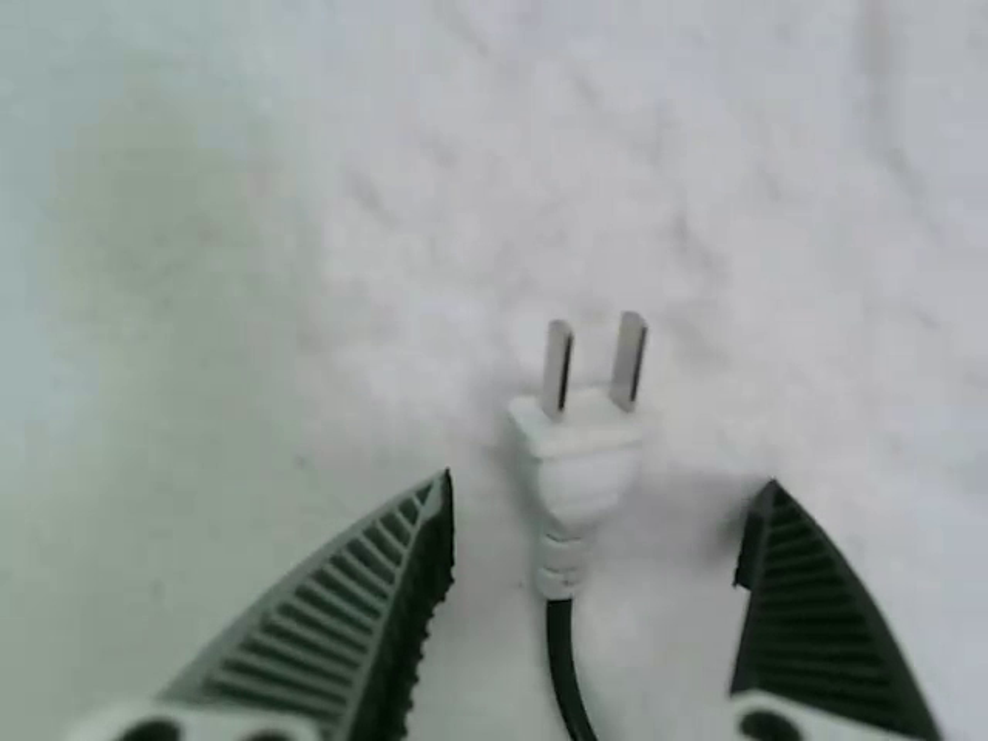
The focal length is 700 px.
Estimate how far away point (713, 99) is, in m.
0.11
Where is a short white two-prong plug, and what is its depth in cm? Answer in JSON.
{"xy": [581, 436], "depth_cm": 12.3}
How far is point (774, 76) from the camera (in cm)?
10.9
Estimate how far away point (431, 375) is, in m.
0.14
